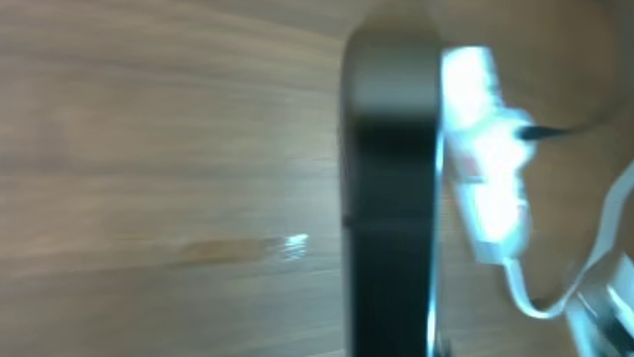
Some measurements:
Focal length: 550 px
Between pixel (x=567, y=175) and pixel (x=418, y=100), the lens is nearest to pixel (x=418, y=100).
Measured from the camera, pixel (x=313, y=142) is 39.3 centimeters away.
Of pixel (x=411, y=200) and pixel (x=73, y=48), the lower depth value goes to pixel (x=411, y=200).
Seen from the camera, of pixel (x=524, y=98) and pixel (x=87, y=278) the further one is pixel (x=524, y=98).
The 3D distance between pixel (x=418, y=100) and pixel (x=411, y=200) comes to 1.0 centimeters.
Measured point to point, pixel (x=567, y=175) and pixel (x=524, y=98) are 12.6 centimeters apart.
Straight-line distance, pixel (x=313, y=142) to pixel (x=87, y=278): 16.6 centimeters.
